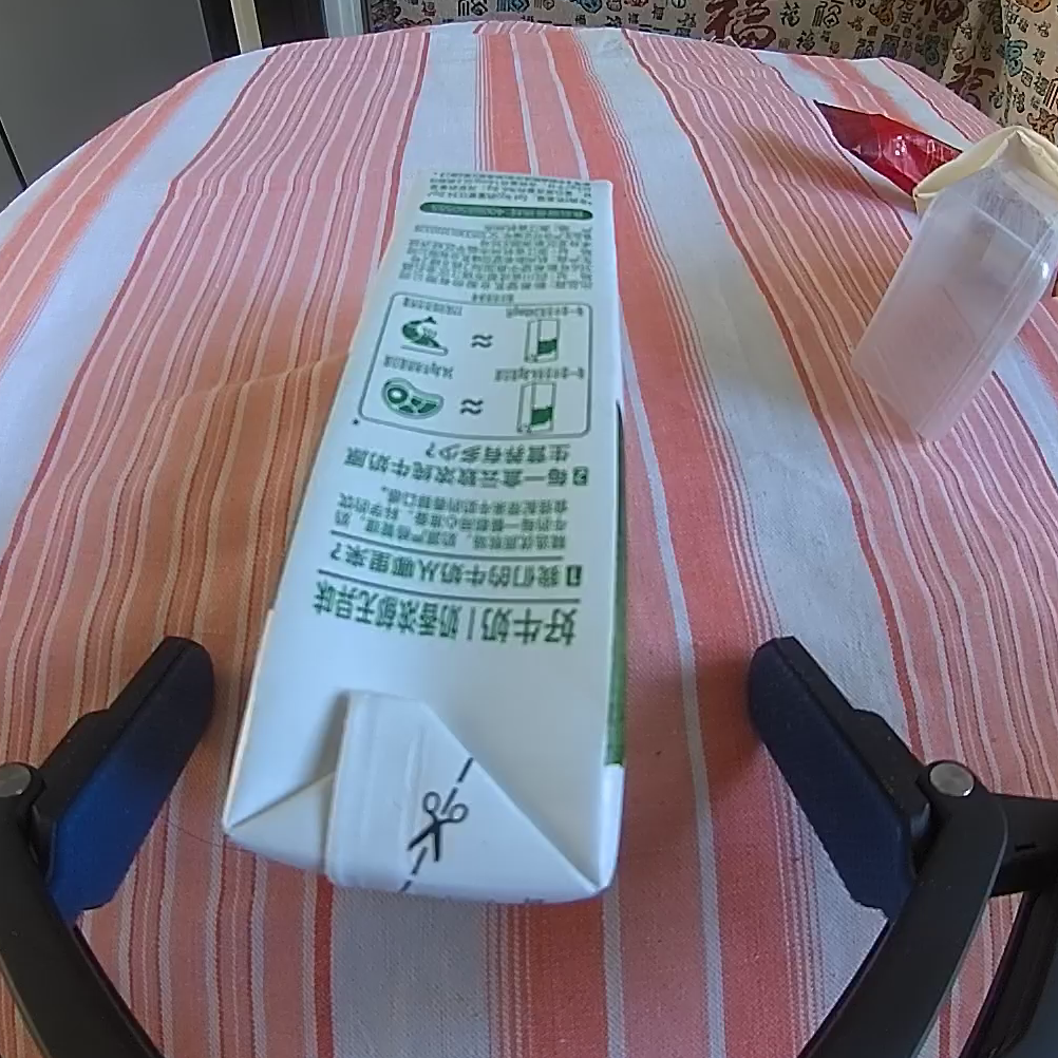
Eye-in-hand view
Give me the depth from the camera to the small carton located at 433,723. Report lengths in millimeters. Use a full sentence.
The distance from the camera to the small carton located at 433,723 is 60 millimeters.
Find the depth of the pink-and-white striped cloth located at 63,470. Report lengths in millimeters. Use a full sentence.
Looking through the camera, the pink-and-white striped cloth located at 63,470 is about 131 millimeters away.
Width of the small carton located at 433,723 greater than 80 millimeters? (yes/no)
No.
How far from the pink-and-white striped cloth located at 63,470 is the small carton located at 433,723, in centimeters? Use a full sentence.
From the small carton located at 433,723 to the pink-and-white striped cloth located at 63,470 it is 12.0 centimeters.
